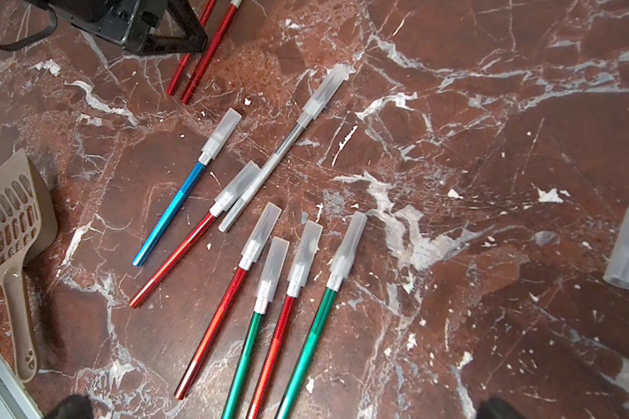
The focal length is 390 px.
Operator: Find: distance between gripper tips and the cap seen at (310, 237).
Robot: Around 0.168 meters.
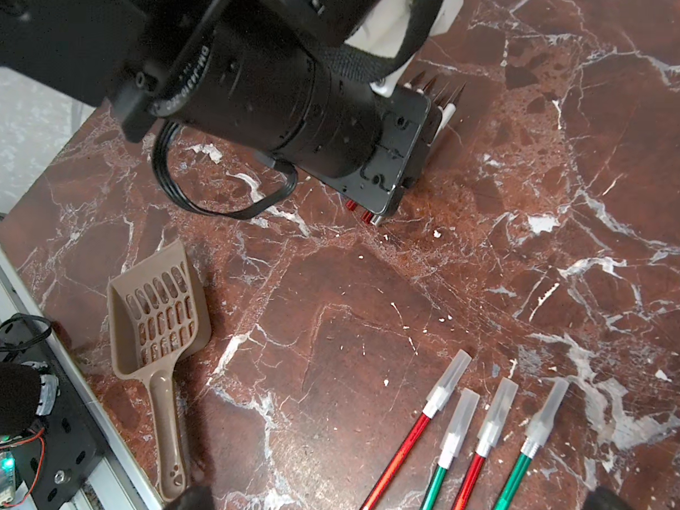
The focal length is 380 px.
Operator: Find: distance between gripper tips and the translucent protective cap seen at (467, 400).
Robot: Around 0.160 meters.
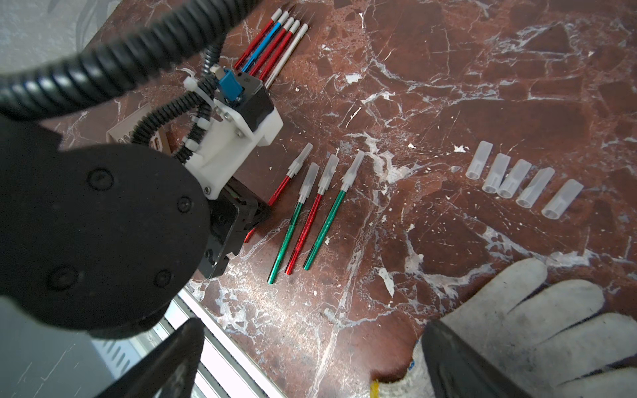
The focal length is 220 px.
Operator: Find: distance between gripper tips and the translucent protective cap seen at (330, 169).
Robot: Around 0.196 meters.
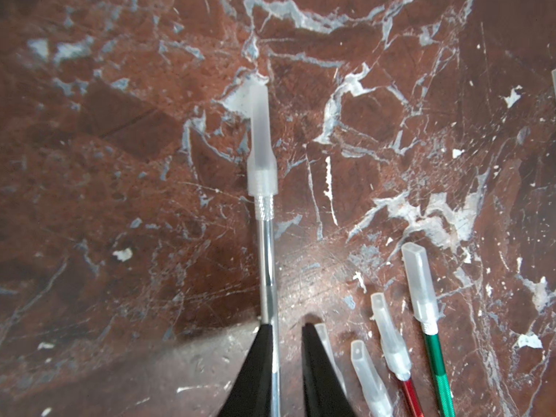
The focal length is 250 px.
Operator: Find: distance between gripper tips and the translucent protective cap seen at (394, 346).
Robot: Around 0.065 meters.
